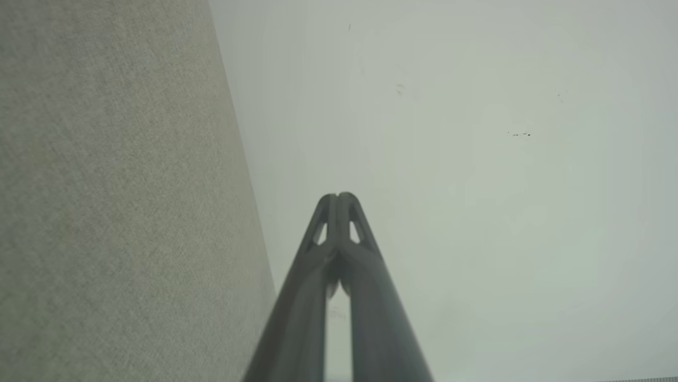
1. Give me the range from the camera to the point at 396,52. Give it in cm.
52.3
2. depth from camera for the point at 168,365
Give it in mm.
232
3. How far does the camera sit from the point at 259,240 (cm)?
43.4
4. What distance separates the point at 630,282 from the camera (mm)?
775
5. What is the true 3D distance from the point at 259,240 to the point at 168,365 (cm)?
21.1
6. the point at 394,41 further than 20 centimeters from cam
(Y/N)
Y.
